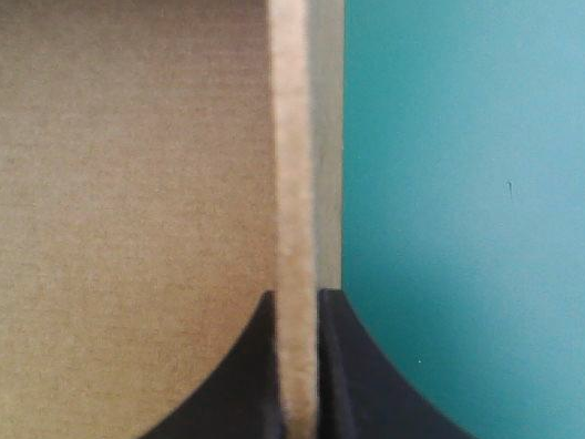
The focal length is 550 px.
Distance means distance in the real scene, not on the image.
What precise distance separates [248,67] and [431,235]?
0.25 m

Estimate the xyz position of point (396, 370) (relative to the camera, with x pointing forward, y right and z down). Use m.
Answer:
(0.088, 0.016, 0.024)

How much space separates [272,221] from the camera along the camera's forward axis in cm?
18.2

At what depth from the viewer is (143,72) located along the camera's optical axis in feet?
0.58

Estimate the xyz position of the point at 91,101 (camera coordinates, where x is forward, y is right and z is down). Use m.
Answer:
(0.181, -0.067, -0.039)

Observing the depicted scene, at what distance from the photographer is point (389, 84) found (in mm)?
430

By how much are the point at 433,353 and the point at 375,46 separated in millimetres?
244

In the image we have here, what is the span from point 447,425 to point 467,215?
327 millimetres

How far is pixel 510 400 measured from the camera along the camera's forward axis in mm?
346

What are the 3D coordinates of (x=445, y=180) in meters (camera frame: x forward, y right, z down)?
(0.395, 0.111, -0.029)

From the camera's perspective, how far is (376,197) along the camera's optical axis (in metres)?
0.41

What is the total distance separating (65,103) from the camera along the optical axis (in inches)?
7.17

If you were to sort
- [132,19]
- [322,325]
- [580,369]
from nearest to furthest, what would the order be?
[322,325], [132,19], [580,369]

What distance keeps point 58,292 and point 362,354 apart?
142 mm

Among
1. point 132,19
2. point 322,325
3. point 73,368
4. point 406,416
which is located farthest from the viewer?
point 73,368

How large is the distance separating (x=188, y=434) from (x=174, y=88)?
0.13m

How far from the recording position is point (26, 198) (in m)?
0.19

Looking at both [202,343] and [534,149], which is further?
[534,149]

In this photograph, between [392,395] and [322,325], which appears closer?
[392,395]

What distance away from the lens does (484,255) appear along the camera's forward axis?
1.220ft

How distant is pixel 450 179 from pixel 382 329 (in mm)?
118

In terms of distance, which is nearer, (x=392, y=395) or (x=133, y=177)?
(x=392, y=395)

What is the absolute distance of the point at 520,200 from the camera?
0.37 metres
